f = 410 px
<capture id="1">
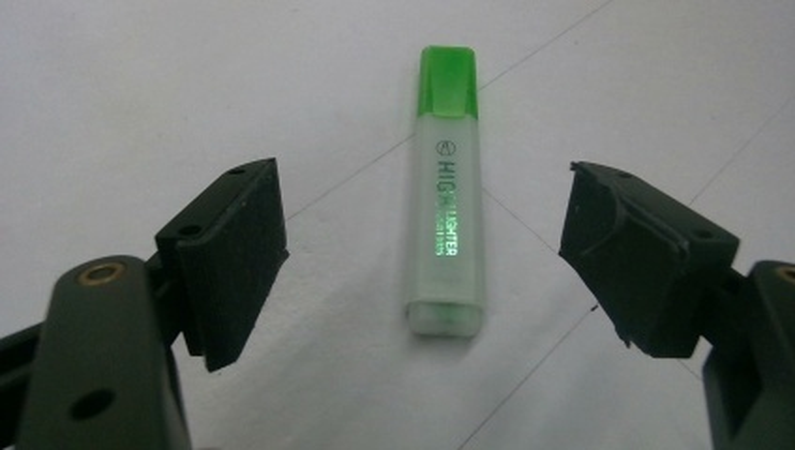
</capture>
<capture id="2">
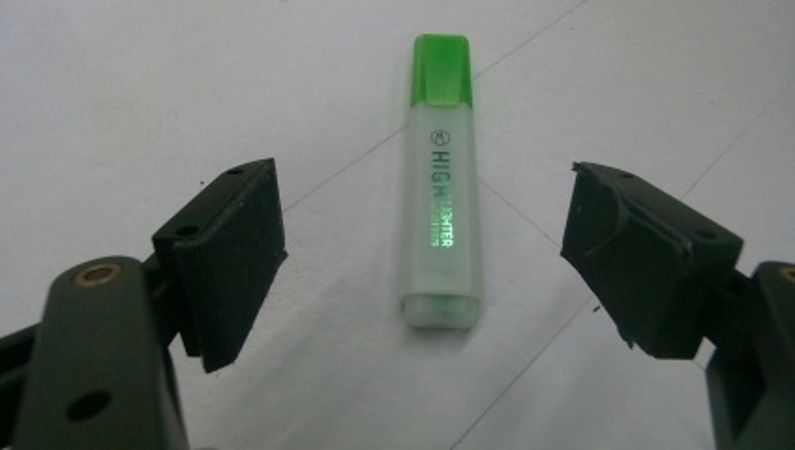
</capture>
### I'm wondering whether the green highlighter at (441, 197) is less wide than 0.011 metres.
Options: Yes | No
No

